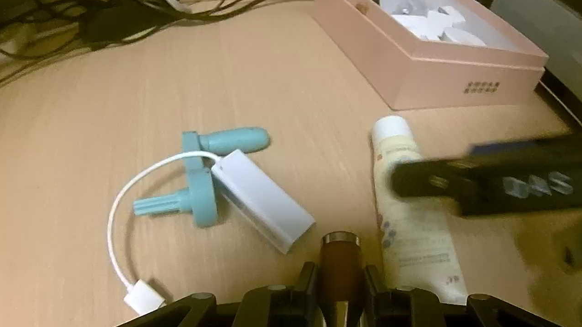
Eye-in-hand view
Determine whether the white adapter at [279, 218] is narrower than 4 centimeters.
yes

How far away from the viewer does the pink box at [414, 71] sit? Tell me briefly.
That's 25.8 centimeters.

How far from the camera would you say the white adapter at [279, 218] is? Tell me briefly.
Roughly 17.5 centimeters.

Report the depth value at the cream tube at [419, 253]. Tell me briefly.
Roughly 17.1 centimeters.

